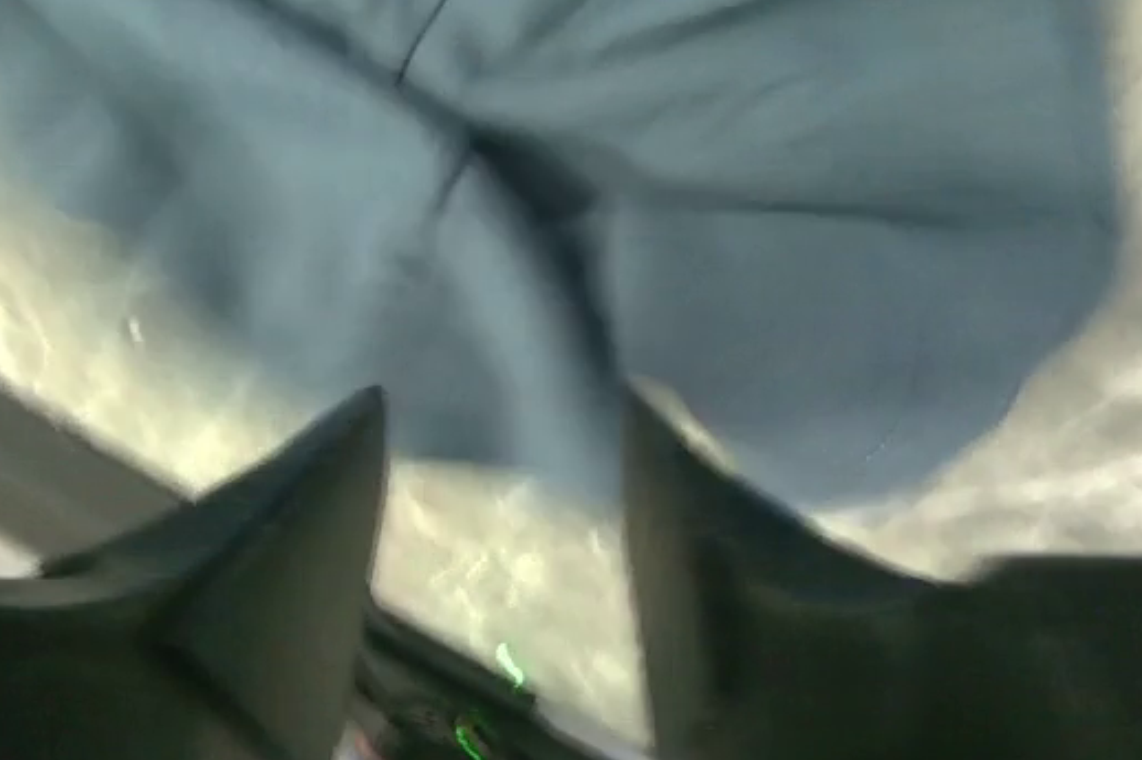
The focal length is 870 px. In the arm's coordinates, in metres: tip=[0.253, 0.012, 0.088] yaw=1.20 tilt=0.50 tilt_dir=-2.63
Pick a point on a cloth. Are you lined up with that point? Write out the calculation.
Cloth: at (497, 124)
Going straight down, the gripper lands at: (638, 220)
Gap right in the picture ≈ -0.037 m
Gap up in the picture ≈ 0.019 m
Picture right, in the arm's axes = (cos(yaw), sin(yaw)) = (cos(1.20), sin(1.20)) = (0.362, 0.932)
Picture up, in the arm's axes = (-sin(yaw), cos(yaw)) = (-0.932, 0.362)
Move = gap right × picture right + gap up × picture up = -0.037 × (0.362, 0.932) + 0.019 × (-0.932, 0.362) = (-0.031, -0.028) m
Goal = tip + move = (0.253, 0.012) + (-0.031, -0.028) = (0.222, -0.016) m
Length of the move = √((-0.031)² + (-0.028)²) = 0.042 m
Lined up (within 0.02 m)? 0.042 ≥ 0.02, so no
